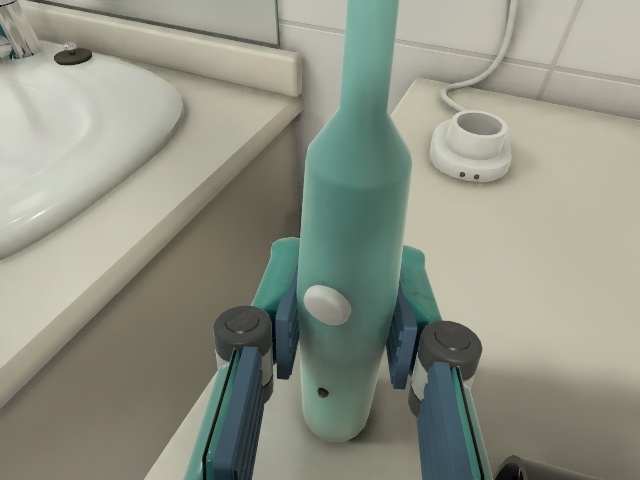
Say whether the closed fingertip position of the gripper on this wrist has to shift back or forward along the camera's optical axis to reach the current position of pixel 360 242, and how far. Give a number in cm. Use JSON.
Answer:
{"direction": "back", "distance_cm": 5.2}

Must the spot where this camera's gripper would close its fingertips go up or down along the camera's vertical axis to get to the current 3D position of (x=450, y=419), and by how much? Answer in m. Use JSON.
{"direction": "down", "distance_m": 0.018}

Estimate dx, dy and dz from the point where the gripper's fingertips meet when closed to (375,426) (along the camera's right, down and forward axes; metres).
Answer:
(0.016, 0.064, 0.038)

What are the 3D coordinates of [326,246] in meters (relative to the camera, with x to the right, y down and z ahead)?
(0.001, 0.001, 0.086)

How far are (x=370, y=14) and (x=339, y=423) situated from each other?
13.9 centimetres

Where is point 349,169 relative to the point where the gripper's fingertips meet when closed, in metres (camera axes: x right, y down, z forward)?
(-0.003, -0.031, -0.062)

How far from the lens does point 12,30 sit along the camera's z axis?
0.50m

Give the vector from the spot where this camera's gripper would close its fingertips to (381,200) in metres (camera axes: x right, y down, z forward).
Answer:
(0.003, -0.026, -0.058)

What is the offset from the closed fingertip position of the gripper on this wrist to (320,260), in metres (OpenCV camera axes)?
(-0.008, -0.014, -0.045)

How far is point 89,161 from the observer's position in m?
0.36

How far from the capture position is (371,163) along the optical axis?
2.87 inches

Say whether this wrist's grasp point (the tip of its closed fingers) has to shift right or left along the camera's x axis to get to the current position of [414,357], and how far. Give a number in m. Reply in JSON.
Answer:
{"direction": "right", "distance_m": 0.019}

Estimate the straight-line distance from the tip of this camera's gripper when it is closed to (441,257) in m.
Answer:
0.13

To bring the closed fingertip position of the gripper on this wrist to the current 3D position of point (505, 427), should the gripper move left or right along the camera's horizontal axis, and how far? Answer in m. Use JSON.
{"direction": "right", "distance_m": 0.073}

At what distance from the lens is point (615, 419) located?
0.18 metres

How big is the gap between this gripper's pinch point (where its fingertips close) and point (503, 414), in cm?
10.4

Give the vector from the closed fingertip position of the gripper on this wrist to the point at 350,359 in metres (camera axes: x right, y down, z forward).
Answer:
(0.000, 0.017, -0.020)

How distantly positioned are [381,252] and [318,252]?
0.01m

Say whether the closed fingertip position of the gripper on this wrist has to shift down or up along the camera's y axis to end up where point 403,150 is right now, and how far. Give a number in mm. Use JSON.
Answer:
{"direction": "up", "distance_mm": 36}
